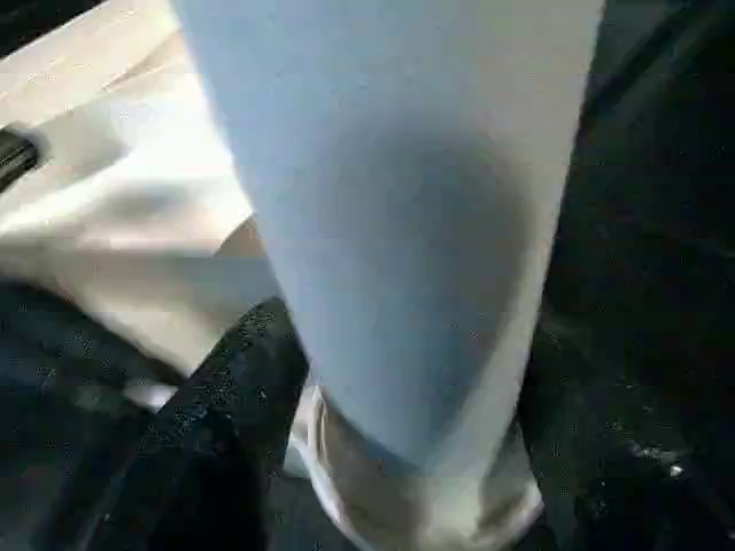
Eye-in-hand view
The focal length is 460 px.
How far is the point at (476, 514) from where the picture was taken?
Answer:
9.5cm
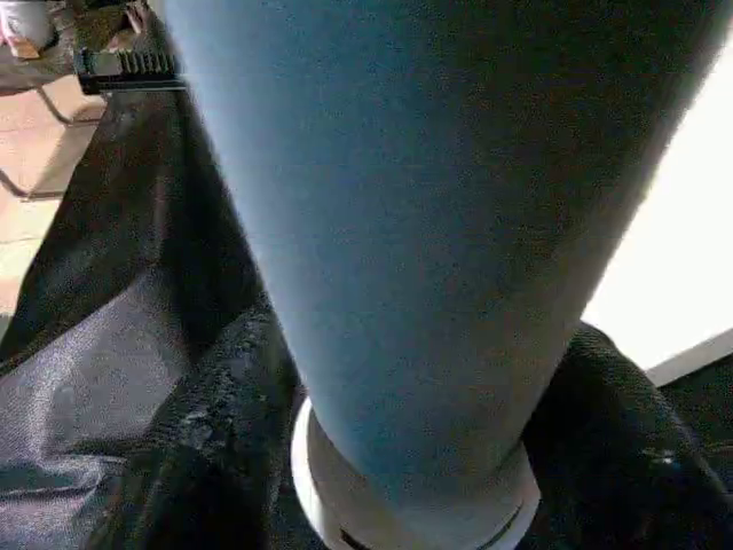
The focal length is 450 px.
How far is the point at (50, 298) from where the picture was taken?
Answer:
18.2cm
